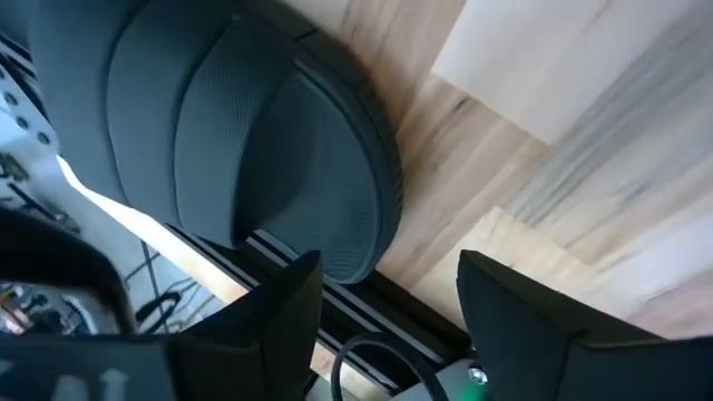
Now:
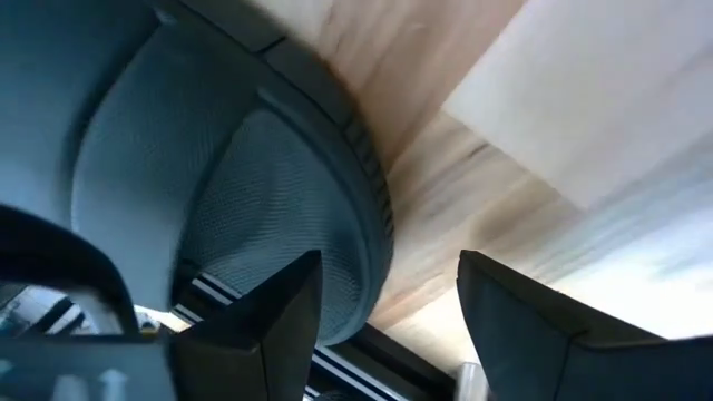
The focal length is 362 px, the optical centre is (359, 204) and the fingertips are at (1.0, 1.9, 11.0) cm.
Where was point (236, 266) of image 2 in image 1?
[282, 221]
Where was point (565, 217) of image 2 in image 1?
[538, 155]
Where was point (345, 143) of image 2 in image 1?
[358, 101]
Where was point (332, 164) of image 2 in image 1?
[349, 117]
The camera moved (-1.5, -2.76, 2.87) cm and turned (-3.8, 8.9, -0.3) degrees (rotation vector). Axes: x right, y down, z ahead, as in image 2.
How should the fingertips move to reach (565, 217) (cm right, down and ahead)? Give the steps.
In image 1: (538, 155)
Lens distortion: small
Without the rotation = (538, 155) rotated by (3.8, -8.9, 0.3) degrees = (474, 135)
Shift in x = 474 - 565 = -91 px
Pixels from centre = 474 - 359 = 115 px
Depth = (focal length · move right - pixels from centre · move ahead) / shift = (362 · (-1.5) - 115 · 2.87) / (-91) = (-543 - 330.05) / (-91) = -873.05 / (-91) = 9.6 cm
Right of the camera = (x - centre x) · depth / focal length = (565 - 359) · 9.6 / 362 = 5.5 cm
Down from the camera = (y - centre y) · depth / focal length = (217 - 204) · 9.6 / 362 = 0.3 cm
From the fingertips = (right, down, depth) - fingertips = (5.5, 0.3, 9.6) - (1.0, 1.9, 11.0) = (4.5, -1.6, -1.4) cm
Would closing now pinch that exact spot? no
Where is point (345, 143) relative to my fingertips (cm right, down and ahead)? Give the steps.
In image 1: (358, 101)
Lens distortion: small
Without the rotation = (358, 101) rotated by (3.8, -8.9, 0.3) degrees = (301, 73)
Shift in y = 73 - 143 = -70 px
Pixels from centre = 73 - 204 = -131 px
Depth = (focal length · move down - pixels from centre · move ahead) / shift = (362 · (-2.76) - (-131) · 2.87) / (-70) = (-999.12 - (-375.97)) / (-70) = -623.15 / (-70) = 8.9 cm
Right of the camera = (x - centre x) · depth / focal length = (345 - 359) · 8.9 / 362 = -0.3 cm
Down from the camera = (y - centre y) · depth / focal length = (143 - 204) · 8.9 / 362 = -1.5 cm
From the fingertips = (right, down, depth) - fingertips = (-0.3, -1.5, 8.9) - (1.0, 1.9, 11.0) = (-1.3, -3.4, -2.1) cm
Would closing now pinch that exact spot? no
